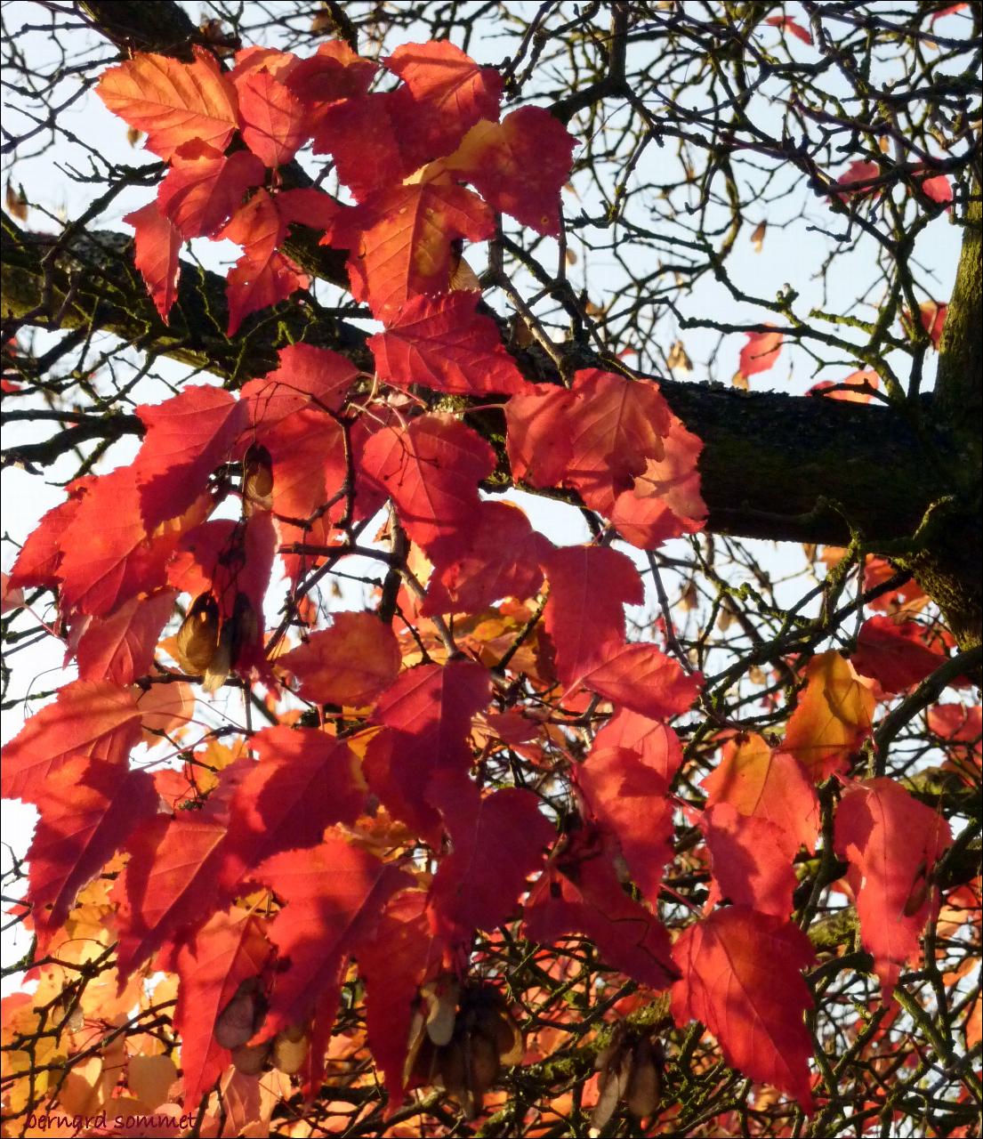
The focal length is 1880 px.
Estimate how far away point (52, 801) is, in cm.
55.1
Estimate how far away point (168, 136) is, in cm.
64.0
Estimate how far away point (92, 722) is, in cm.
57.2
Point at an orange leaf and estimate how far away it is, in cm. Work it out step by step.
Pixel: (172, 100)
Opposite edges: (100, 81), (237, 117)
Size in pixels = √((237 − 100)² + (117 − 81)²) = 142 px
True size ≈ 4.8 cm
Distance from the camera = focal length × true size / size in pixels = 1880 × 4.8 / 142 = 63.5 cm
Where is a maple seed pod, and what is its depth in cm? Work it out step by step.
Pixel: (198, 635)
Opposite edges: (191, 674), (207, 593)
Size in pixels = √((207 − 191)² + (674 − 593)²) = 83 px
True size ≈ 2.4 cm
Distance from the camera = focal length × true size / size in pixels = 1880 × 2.4 / 83 = 54.4 cm
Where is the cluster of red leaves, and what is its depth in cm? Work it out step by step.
Pixel: (368, 161)
Opposite edges: (98, 92), (556, 232)
Size in pixels = √((556 − 98)² + (232 − 92)²) = 479 px
True size ≈ 15.4 cm
Distance from the camera = focal length × true size / size in pixels = 1880 × 15.4 / 479 = 60.4 cm
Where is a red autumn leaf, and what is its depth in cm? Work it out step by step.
Pixel: (890, 869)
Opposite edges: (885, 778), (890, 997)
Size in pixels = √((890 − 885)² + (997 − 778)²) = 219 px
True size ≈ 7.0 cm
Distance from the camera = focal length × true size / size in pixels = 1880 × 7.0 / 219 = 60.1 cm
